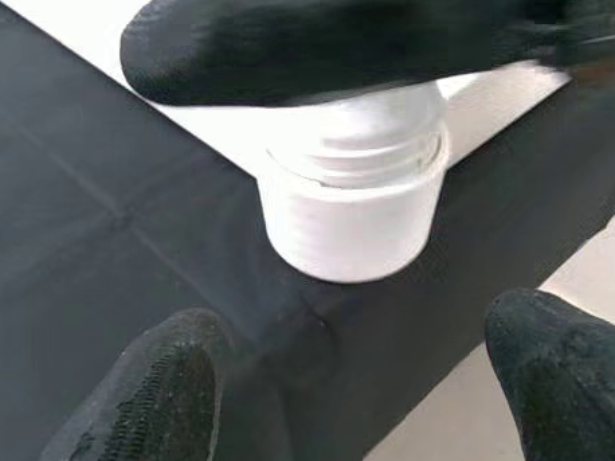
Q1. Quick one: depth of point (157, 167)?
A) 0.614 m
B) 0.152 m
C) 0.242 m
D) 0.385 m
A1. C

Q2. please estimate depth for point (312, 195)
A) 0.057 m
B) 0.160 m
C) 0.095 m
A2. B

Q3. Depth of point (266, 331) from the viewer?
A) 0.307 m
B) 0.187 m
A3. B

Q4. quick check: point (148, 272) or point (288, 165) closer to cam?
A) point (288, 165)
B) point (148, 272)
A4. A

